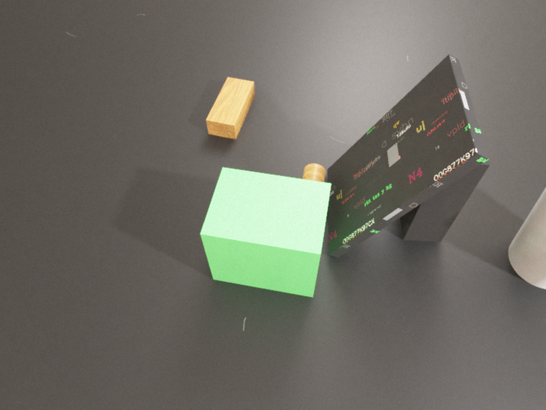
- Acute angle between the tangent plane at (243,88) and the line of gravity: 90 deg
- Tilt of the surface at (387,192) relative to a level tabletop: 61 deg
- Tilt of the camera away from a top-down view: 34 deg
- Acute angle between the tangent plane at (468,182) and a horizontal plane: 90 deg
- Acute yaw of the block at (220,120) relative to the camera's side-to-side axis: 75 deg
